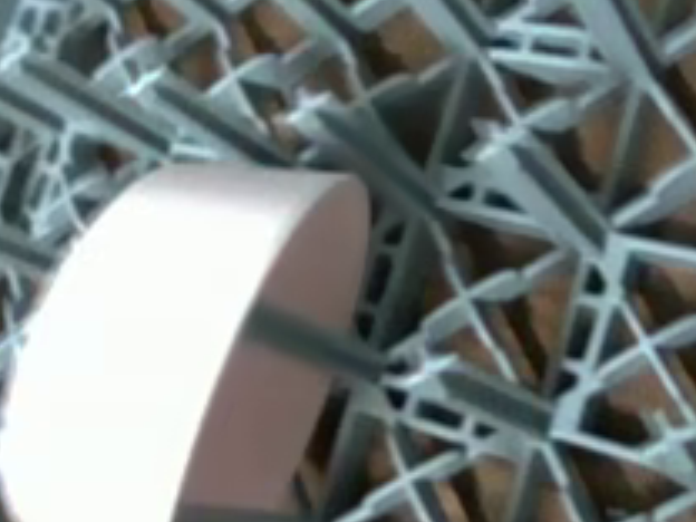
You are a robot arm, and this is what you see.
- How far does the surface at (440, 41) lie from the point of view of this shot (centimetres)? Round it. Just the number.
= 33
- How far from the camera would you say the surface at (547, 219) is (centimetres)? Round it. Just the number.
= 30
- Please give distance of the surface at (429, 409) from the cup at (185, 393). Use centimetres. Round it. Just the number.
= 11
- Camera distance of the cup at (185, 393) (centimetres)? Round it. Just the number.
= 23
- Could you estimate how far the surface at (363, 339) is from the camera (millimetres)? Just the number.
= 322
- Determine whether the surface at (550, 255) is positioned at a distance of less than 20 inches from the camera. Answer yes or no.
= Yes.
